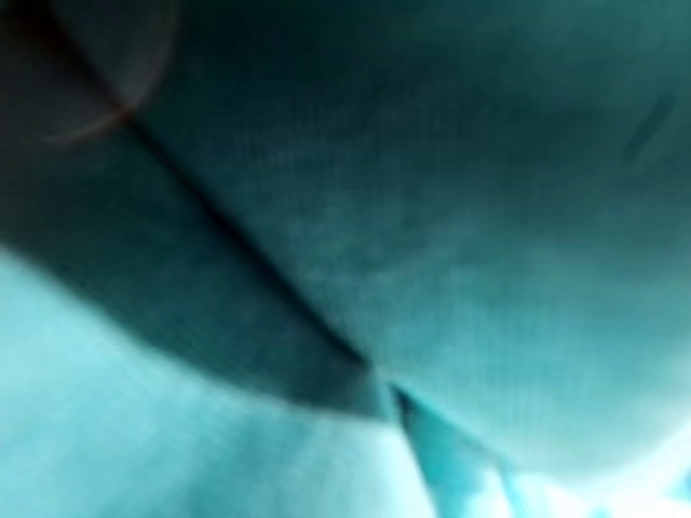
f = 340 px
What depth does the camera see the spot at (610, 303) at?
79 millimeters

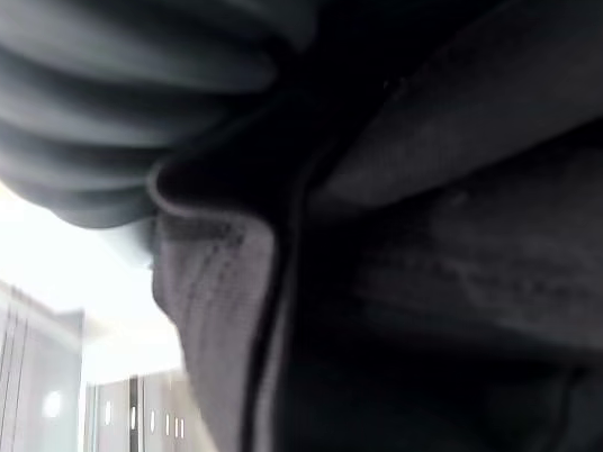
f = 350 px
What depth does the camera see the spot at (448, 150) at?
64 millimeters

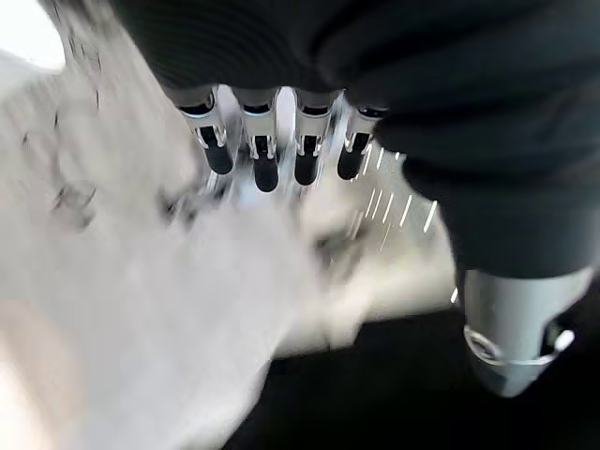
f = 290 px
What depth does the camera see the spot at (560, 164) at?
66 millimeters

